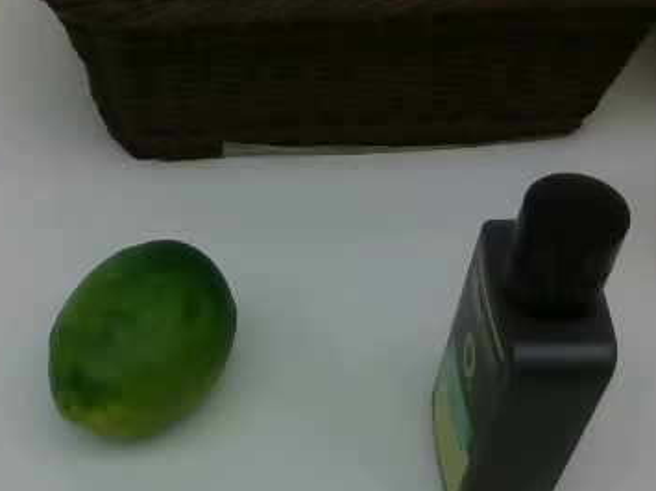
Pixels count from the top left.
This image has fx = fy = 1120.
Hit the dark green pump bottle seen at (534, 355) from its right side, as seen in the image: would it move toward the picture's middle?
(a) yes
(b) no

(a)

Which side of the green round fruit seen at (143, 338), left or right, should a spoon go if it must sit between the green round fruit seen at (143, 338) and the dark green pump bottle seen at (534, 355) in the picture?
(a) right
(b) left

(a)

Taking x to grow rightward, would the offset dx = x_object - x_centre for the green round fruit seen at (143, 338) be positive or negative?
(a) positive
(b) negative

(b)

